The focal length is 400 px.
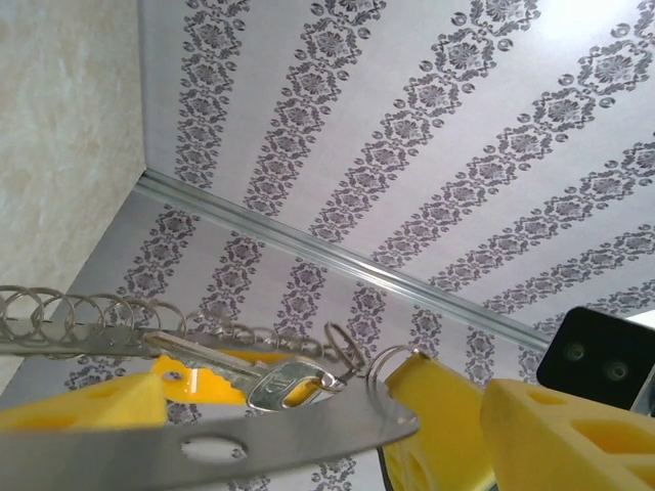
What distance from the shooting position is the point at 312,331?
753 millimetres

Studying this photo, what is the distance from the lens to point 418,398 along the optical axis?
0.120m

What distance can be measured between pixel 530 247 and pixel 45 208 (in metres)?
0.688

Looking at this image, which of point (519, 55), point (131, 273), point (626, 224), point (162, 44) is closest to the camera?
point (519, 55)

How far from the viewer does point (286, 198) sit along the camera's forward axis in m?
0.724

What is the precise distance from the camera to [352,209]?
705 mm

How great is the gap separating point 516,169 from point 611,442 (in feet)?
1.764

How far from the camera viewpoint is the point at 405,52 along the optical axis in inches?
17.57

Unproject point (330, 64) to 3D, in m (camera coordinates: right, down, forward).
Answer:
(0.011, -0.221, 0.481)

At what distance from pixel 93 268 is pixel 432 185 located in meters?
0.565

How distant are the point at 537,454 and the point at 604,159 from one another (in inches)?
21.73

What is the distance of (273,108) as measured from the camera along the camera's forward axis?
0.558 meters

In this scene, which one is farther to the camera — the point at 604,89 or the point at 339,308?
the point at 339,308

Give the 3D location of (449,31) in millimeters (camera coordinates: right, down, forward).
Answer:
(134, -226, 415)

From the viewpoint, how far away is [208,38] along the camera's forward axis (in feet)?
1.595

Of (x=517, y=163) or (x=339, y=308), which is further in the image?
(x=339, y=308)

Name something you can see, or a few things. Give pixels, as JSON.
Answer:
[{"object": "small rings", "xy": [343, 348]}, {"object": "yellow-orange tag", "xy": [189, 387]}]

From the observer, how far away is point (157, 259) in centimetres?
71.1
